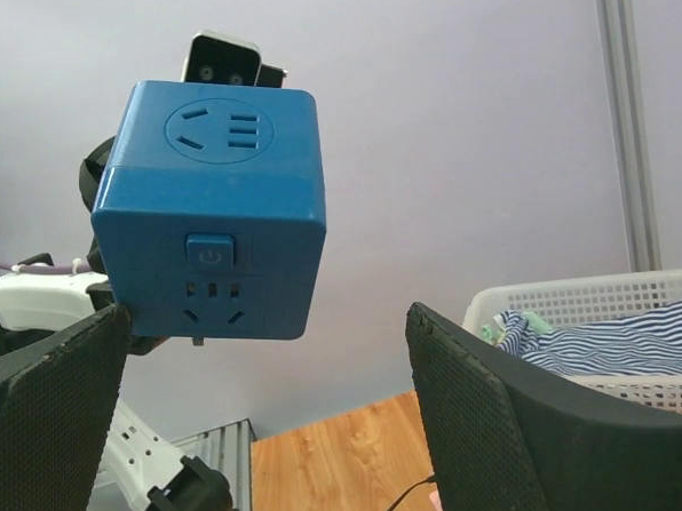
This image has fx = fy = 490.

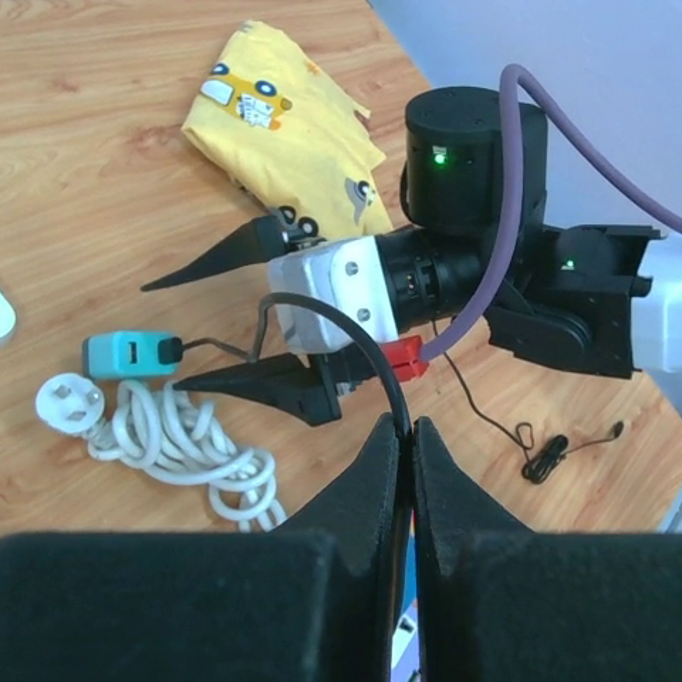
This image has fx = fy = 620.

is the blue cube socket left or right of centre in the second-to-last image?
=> Left.
